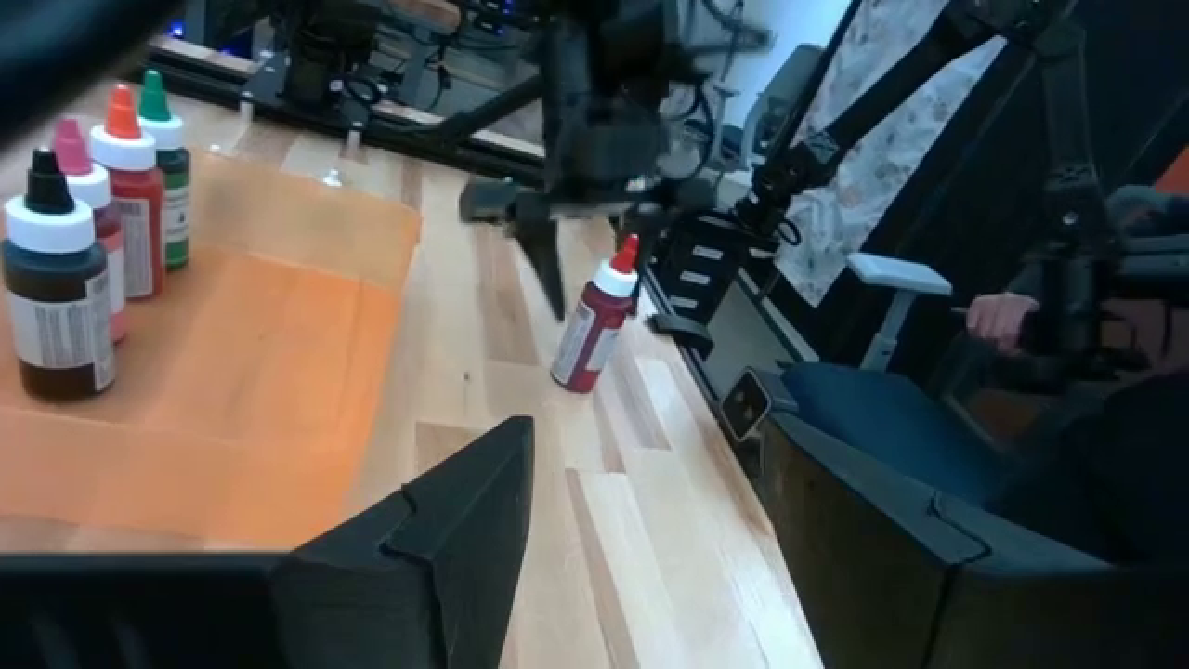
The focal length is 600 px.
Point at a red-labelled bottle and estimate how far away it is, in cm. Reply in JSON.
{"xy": [604, 303], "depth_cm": 40.8}
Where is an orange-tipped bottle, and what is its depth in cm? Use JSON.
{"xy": [121, 142], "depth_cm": 31.0}
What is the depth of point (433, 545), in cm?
6.2
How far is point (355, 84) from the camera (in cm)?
68.2
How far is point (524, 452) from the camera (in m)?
0.094
